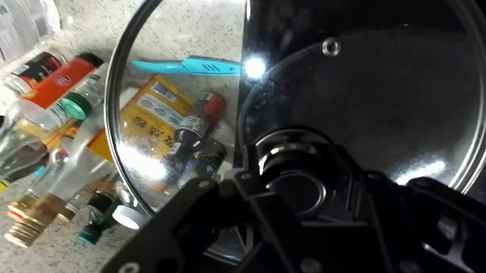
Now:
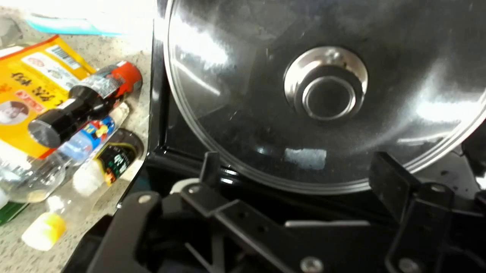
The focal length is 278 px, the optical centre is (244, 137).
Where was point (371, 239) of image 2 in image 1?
on the gripper
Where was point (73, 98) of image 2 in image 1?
[179, 142]
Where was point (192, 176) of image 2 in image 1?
hidden
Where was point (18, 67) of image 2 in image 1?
[135, 112]
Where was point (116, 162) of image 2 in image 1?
[208, 171]
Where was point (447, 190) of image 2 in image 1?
on the gripper
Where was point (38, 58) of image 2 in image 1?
[147, 99]
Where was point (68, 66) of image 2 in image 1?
[168, 101]
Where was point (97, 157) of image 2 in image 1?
[194, 170]
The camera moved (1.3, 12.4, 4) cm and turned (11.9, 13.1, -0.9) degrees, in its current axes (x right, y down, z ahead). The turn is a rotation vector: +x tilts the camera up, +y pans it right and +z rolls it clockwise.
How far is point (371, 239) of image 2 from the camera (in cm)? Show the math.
In image 1: it moves with the camera, so can't triangulate
Estimated depth ≈ 9.0 cm
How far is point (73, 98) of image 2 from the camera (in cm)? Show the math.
In image 1: (179, 142)
Lens distortion: small
Corrected for the turn = (179, 142) rotated by (-11.9, -13.1, 0.9) degrees = (103, 202)
Parallax in y = 202 - 98 = 104 px
Pixels from centre = 202 - 137 = 65 px
Depth = (focal length × move down - pixels from centre × move ahead) / parallax = (278 × 12.4 - 65 × 4) / 104 = (3447.2 - 260) / 104 = 3187.2 / 104 = 30.6 cm
